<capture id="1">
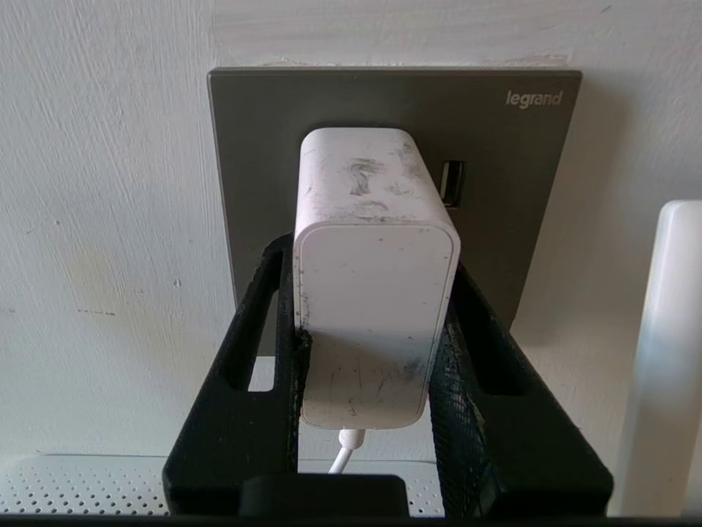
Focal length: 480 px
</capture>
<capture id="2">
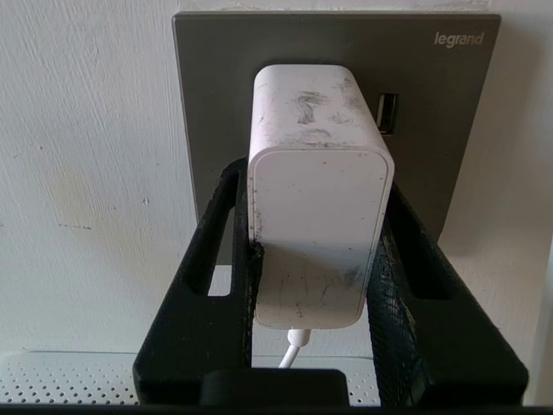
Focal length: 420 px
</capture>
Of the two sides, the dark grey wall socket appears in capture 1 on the right.
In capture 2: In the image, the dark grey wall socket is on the right.
